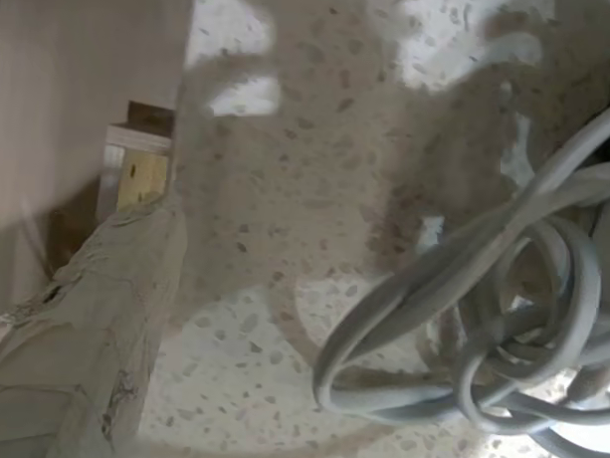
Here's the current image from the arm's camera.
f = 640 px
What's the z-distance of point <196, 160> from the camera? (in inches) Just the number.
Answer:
7.7
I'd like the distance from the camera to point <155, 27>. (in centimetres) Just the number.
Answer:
71.9
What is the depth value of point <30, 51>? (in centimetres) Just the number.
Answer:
73.3
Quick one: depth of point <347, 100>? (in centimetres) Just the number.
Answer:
19.2
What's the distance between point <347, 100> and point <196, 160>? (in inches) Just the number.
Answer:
1.9
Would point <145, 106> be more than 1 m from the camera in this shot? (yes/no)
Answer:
no
